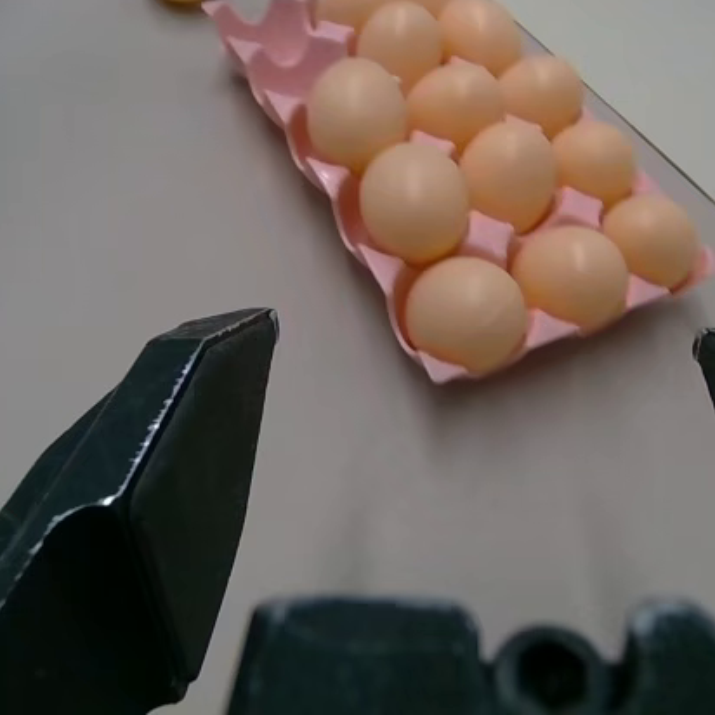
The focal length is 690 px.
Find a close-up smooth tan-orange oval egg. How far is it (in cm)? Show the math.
Location: (568, 268)
Endpoints: (519, 250), (625, 294)
Apparent size = sqrt((625 - 519)^2 + (294 - 250)^2) = 115 px
Actual size: about 4.0 cm
Distance from the camera = focal length * actual size / apparent size = 690 * 4.0 / 115 = 24.0 cm
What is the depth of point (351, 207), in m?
0.255
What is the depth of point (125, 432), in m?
0.062
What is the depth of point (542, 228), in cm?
26.9
